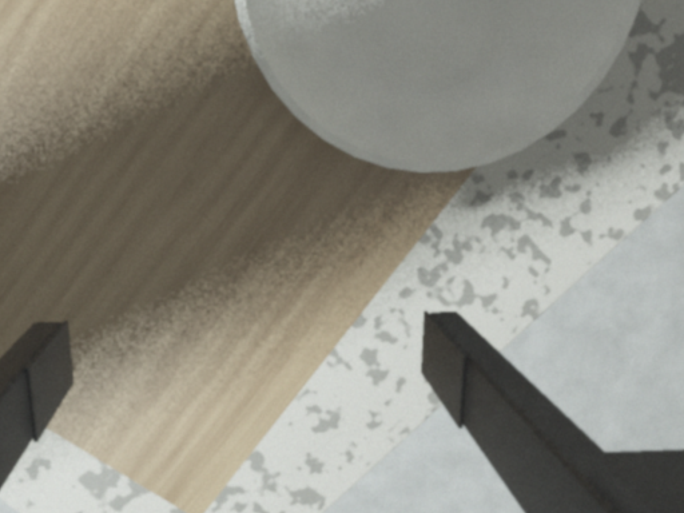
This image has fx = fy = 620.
Prompt: What planar nudge makes the fingers point straight at the bowl at (436, 42)?
Response: 6.8 cm to the right and 7.8 cm up in the end effector's frame.

Prompt: What planar nudge makes the fingers point straight at the point at (353, 201)?
Response: 4.1 cm to the right and 2.1 cm up in the end effector's frame.

Prompt: What planar nudge makes the fingers point straight at the point at (75, 4)?
Response: 5.8 cm to the left and 9.0 cm up in the end effector's frame.

Prompt: How far forward is the bowl at (436, 42), measured from the fingertips along where the gripper points?
Response: 9.3 cm ahead.

Prompt: gripper pushed 4 cm where it points... still short of the point at (353, 201)? (Y/N)
Response: Y

